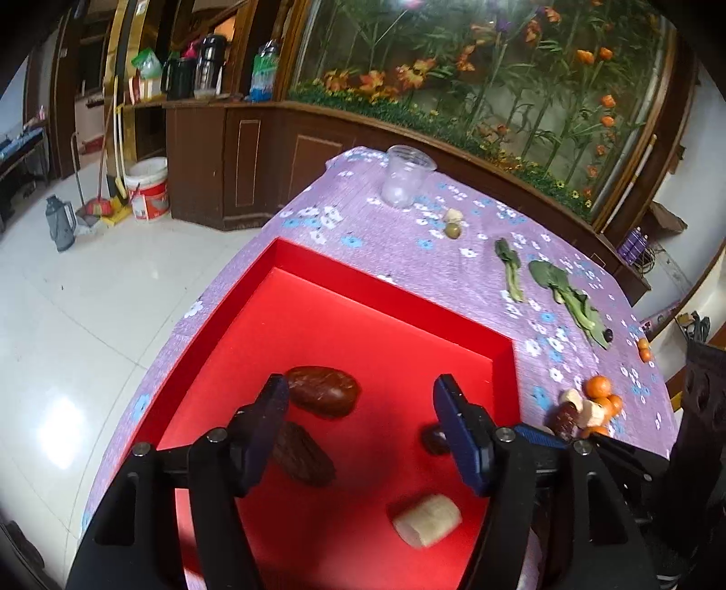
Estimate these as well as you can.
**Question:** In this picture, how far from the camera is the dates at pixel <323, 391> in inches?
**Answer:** 6.2 inches.

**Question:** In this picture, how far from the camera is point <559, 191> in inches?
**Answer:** 43.2 inches.

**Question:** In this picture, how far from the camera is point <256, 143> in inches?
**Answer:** 44.4 inches.

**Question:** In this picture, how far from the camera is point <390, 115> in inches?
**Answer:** 41.1 inches.

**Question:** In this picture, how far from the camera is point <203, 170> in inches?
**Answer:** 44.7 inches.

